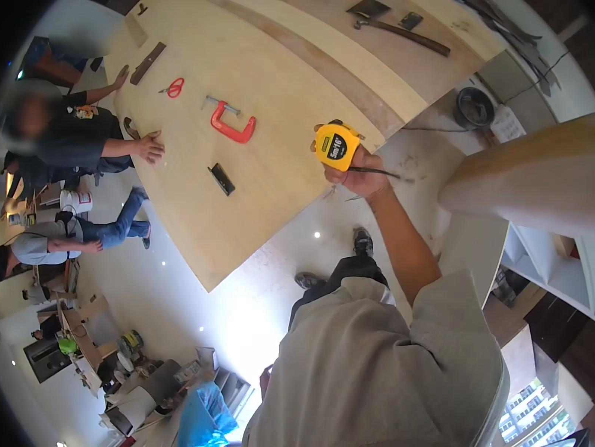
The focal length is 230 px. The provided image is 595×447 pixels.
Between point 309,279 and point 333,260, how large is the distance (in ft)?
0.63

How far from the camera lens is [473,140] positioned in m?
1.12

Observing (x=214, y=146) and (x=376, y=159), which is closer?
(x=376, y=159)

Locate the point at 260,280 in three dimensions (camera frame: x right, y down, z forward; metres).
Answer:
(-0.268, 0.404, 1.586)

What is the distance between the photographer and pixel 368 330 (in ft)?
1.06

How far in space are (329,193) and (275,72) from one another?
907 mm

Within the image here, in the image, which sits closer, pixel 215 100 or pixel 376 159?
pixel 376 159

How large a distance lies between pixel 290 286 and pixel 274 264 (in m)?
0.20

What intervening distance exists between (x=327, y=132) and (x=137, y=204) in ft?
5.98

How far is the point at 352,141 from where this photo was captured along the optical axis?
0.33 m

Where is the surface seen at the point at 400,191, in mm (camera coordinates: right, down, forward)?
(623, -203, 1288)

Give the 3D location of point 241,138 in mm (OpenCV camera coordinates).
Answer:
(-176, -261, 656)

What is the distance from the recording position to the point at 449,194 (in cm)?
107.8

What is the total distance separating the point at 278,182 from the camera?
0.65 m

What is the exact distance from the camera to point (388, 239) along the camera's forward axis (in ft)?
1.35

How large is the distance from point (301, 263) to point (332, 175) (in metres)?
1.17

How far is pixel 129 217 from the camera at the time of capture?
148.6cm

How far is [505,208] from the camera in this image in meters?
0.64

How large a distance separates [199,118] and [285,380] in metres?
0.81

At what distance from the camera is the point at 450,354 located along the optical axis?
0.17 metres
